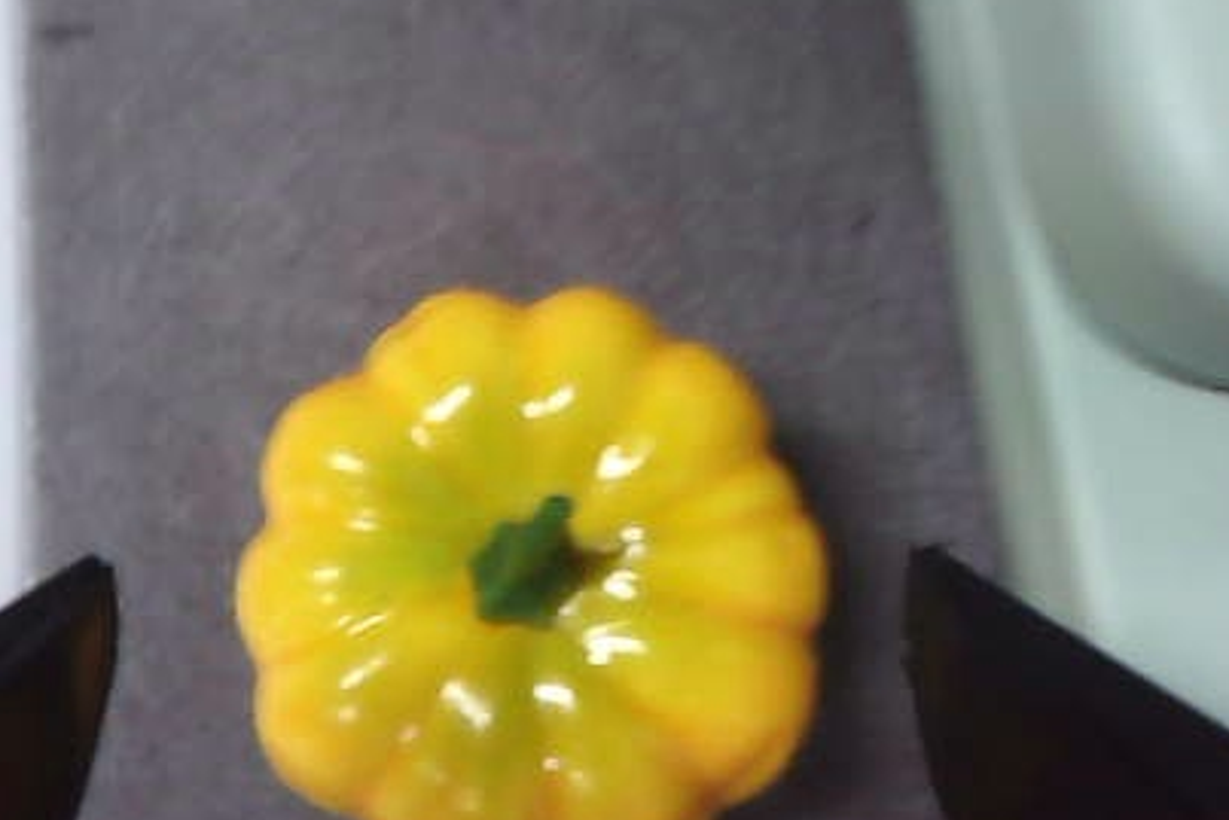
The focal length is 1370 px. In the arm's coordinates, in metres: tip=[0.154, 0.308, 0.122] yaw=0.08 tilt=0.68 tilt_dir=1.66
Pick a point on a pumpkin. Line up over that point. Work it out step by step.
Pumpkin: pixel (535, 586)
Spot straight below the gripper: (515, 626)
Offset right in the picture ≈ 0.002 m
Offset up in the picture ≈ 0.005 m
Picture right, in the arm's axes = (cos(yaw), sin(yaw)) = (cos(0.08), sin(0.08)) = (0.997, 0.080)
Picture up, in the arm's axes = (-sin(yaw), cos(yaw)) = (-0.080, 0.997)
Move = offset right · picture right + offset up · picture up = 0.002 · (0.997, 0.080) + 0.005 · (-0.080, 0.997) = (0.002, 0.005) m
Target = tip + move = (0.154, 0.308) + (0.002, 0.005) = (0.156, 0.313) m
Length of the move = √(0.002² + 0.005²) = 0.005 m
Lined up before moving (within 0.02 m)? 0.005 < 0.02, so yes
